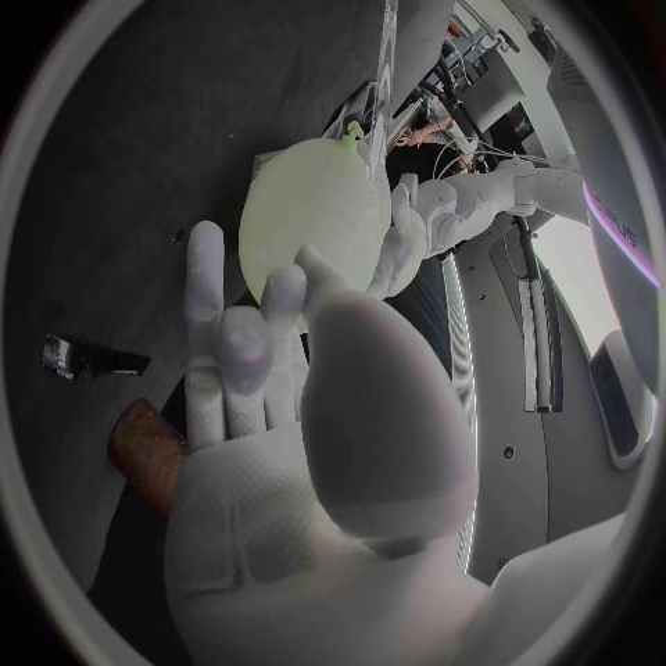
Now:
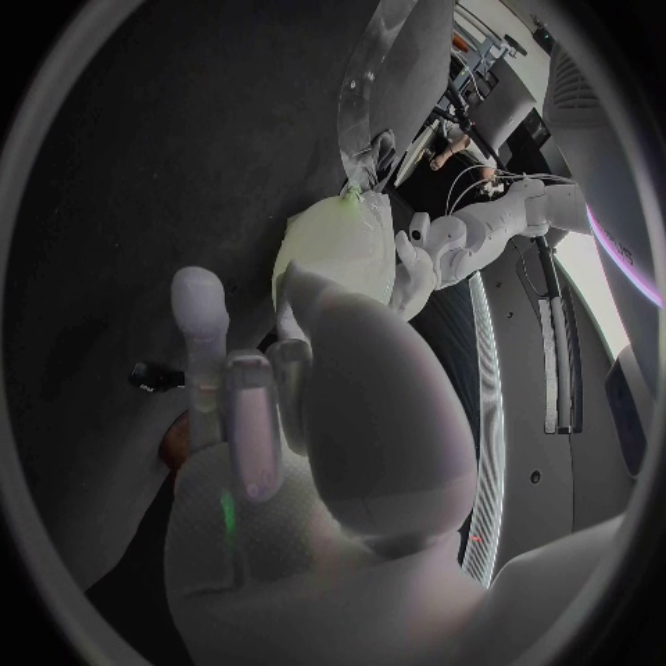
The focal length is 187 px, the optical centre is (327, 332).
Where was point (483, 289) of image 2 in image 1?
[455, 270]
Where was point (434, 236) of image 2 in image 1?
[425, 199]
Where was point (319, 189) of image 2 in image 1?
[297, 122]
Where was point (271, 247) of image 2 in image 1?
[232, 184]
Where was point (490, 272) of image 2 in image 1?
[465, 254]
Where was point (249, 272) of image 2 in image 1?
[201, 213]
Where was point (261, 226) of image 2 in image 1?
[219, 147]
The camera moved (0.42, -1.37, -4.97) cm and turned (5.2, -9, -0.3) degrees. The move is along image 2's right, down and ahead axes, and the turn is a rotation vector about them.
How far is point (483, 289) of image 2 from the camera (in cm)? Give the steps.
Match in image 1: (455, 270)
Lens distortion: too large to triangulate
Depth by eye ≈ 185.3 cm
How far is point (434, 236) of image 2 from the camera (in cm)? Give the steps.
Match in image 1: (425, 199)
Lens distortion: too large to triangulate
Depth by eye ≈ 29.7 cm
